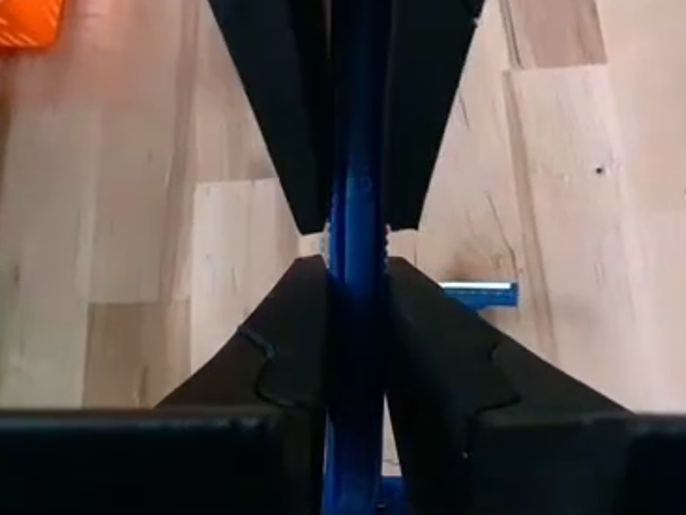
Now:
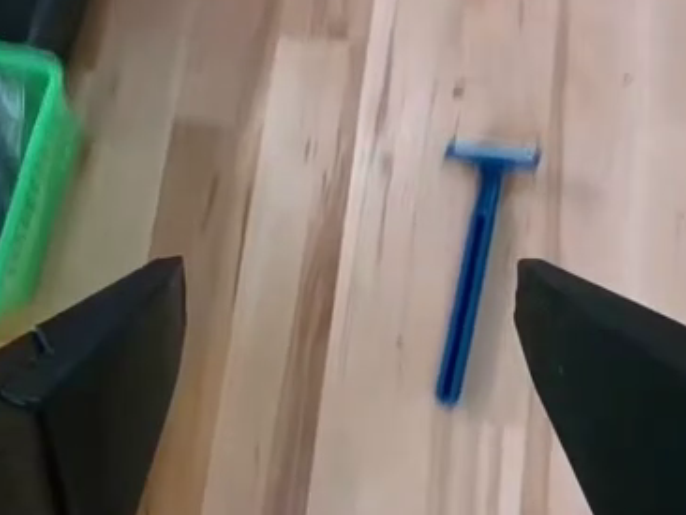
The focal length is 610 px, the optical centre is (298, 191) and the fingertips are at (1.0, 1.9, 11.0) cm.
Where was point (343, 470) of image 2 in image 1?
out of view
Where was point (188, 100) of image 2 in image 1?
[102, 275]
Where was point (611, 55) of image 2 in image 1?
[575, 142]
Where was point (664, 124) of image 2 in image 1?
[654, 213]
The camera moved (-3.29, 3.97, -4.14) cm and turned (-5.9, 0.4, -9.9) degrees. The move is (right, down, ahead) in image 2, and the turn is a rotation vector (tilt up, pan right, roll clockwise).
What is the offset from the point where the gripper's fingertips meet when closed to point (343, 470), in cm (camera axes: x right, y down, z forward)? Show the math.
In image 1: out of view, so can't triangulate
Estimated depth ≈ 25.5 cm
Right of the camera = (x − centre x) × depth / focal length = (343 − 298) × 25.5 / 610 = 1.9 cm
Down from the camera = (y − centre y) × depth / focal length = (470 − 191) × 25.5 / 610 = 11.7 cm
Offset = (right, down, depth) − fingertips = (1.9, 11.7, 25.5) − (1.0, 1.9, 11.0) = (0.9, 9.8, 14.5) cm
Between the fingers? no
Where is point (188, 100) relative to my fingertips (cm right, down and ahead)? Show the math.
In image 1: (102, 275)
Lens distortion: small
Without the rotation = (102, 275) rotated by (5.9, -0.4, 9.9) degrees = (92, 177)
Disparity in x = 92 − 188 = -96 px
Pixels from centre = 92 − 298 = -206 px
Depth = (focal length × move right − pixels from centre × move ahead) / disparity = (610 × (-3.29) − (-206) × (-4.14)) / (-96) = (-2006.9 − 852.84) / (-96) = -2859.74 / (-96) = 29.8 cm
Right of the camera = (x − centre x) × depth / focal length = (188 − 298) × 29.8 / 610 = -5.4 cm
Down from the camera = (y − centre y) × depth / focal length = (100 − 191) × 29.8 / 610 = -4.4 cm
Offset = (right, down, depth) − fingertips = (-5.4, -4.4, 29.8) − (1.0, 1.9, 11.0) = (-6.4, -6.3, 18.8) cm
Between the fingers? no
